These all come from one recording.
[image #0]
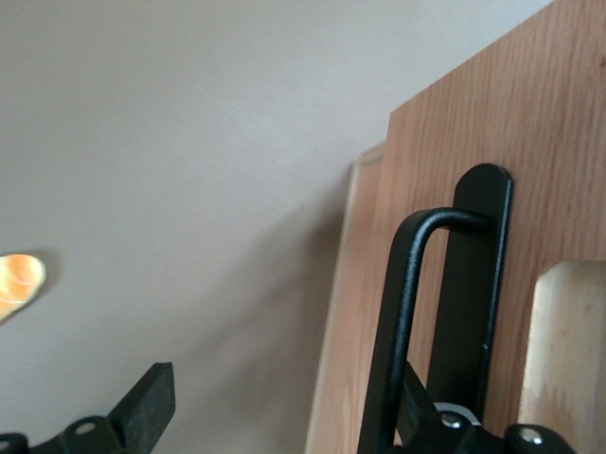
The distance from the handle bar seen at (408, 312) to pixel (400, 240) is 1in.
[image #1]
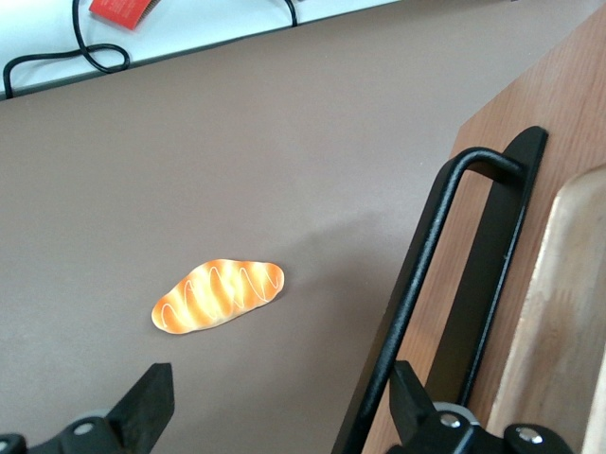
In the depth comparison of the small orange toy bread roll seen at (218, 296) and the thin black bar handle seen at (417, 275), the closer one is the thin black bar handle.
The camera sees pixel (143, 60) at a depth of 17in.
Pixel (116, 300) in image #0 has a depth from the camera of 13in.
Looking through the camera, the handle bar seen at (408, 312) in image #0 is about 5in away.
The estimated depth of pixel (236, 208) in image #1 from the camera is 16in.
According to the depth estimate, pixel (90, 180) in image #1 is 15in from the camera.
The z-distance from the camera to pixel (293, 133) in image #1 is 17in.
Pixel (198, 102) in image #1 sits 17in from the camera.
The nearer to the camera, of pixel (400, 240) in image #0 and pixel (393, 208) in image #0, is pixel (400, 240) in image #0.
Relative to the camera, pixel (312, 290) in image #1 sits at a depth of 16in.
